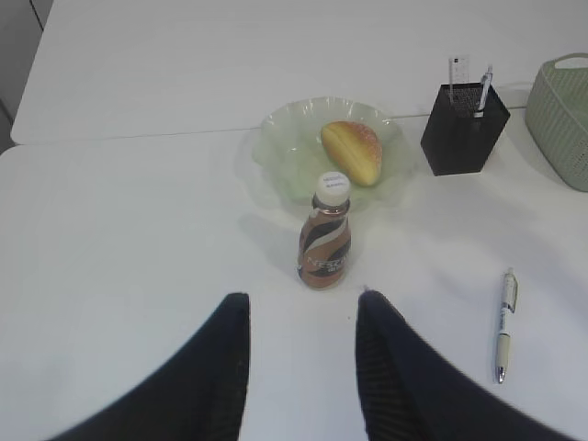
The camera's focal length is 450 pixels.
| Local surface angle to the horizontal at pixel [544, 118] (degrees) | 85 |
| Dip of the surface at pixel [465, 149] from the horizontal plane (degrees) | 90 |
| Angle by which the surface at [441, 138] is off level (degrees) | 90 |
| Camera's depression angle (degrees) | 53 |
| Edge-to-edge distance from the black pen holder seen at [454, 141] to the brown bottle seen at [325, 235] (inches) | 9.0 |
